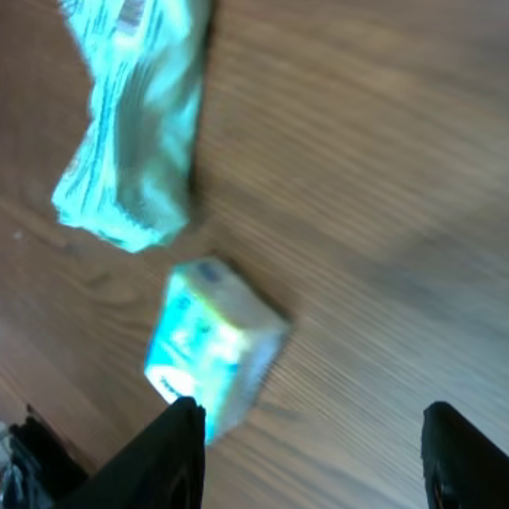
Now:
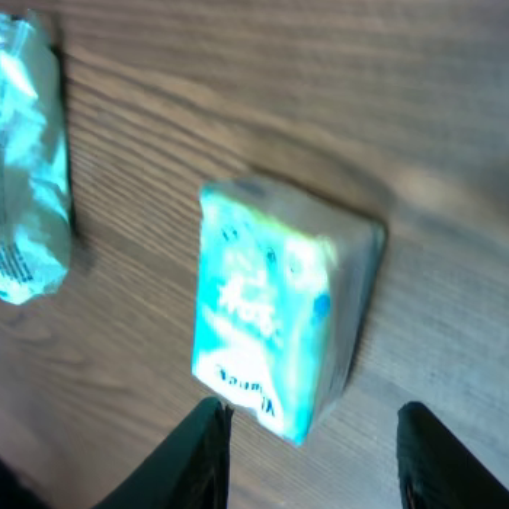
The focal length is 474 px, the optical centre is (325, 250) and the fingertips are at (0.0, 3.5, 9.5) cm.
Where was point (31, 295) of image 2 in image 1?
[147, 245]
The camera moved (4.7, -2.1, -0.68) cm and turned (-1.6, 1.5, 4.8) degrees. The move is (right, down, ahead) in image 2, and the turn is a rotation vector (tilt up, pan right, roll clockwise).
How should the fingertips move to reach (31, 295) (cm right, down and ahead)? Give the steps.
Same point in image 1: (147, 245)
Lens distortion: small
Without the rotation = (147, 245) rotated by (1.6, -1.5, -4.8) degrees = (132, 247)
Parallax in x = 132 - 31 = 101 px
Pixels from centre = 132 - 325 = -193 px
Depth = (focal length · move right - pixels from centre · move ahead) / parallax = (474 · 4.7 - (-193) · (-0.68)) / 101 = (2227.8 - 131.24) / 101 = 2096.56 / 101 = 20.8 cm
Right of the camera ≈ -13.1 cm
Down from the camera ≈ 2.0 cm
From the fingertips = (right, down, depth) - fingertips = (-13.1, 2.0, 20.8) - (0.0, 3.5, 9.5) = (-13.1, -1.5, 11.3) cm
Between the fingers? no
